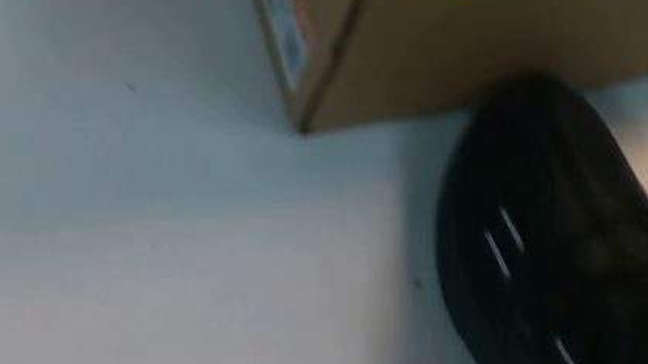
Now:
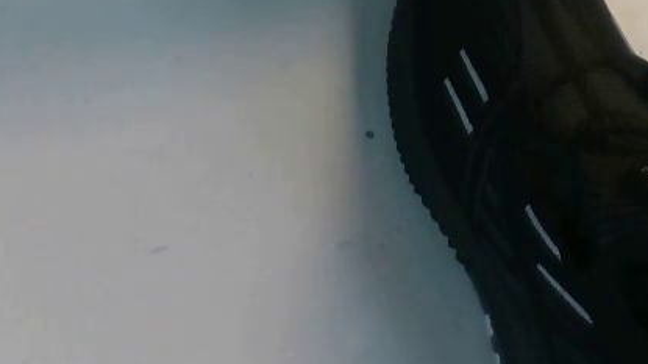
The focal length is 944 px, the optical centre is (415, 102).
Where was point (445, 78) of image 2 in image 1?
[486, 231]
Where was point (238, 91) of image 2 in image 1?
[309, 243]
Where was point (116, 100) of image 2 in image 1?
[207, 248]
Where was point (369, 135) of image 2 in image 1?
[417, 284]
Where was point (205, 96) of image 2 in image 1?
[281, 246]
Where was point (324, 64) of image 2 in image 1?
[384, 223]
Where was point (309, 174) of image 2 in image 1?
[368, 318]
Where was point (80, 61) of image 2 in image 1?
[180, 215]
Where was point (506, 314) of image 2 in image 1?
out of view
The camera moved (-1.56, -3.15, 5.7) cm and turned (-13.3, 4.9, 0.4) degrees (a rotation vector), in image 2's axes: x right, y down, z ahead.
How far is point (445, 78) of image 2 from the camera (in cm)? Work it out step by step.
Same point in image 1: (486, 231)
Lens distortion: small
With the camera's turn undone = (486, 231) rotated by (13.3, -4.9, -0.4) degrees = (405, 10)
Shift in y = 10 − 78 = -68 px
Pixels from centre = 10 − 102 = -92 px
Depth = (focal length × move down − pixels from centre × move ahead) ÷ shift = (944 × (-3.15) − (-92) × 5.7) ÷ (-68) = (-2973.6 − (-524.4)) ÷ (-68) = -2449.2 ÷ (-68) = 36.0 cm
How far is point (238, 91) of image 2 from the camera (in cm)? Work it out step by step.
Same point in image 1: (309, 243)
Lens distortion: small
With the camera's turn undone = (309, 243) rotated by (13.3, -4.9, -0.4) degrees = (227, 24)
Shift in y = 24 − 91 = -67 px
Pixels from centre = 24 − 102 = -78 px
Depth = (focal length × move down − pixels from centre × move ahead) ÷ shift = (944 × (-3.15) − (-78) × 5.7) ÷ (-67) = (-2973.6 − (-444.6)) ÷ (-67) = -2529 ÷ (-67) = 37.7 cm
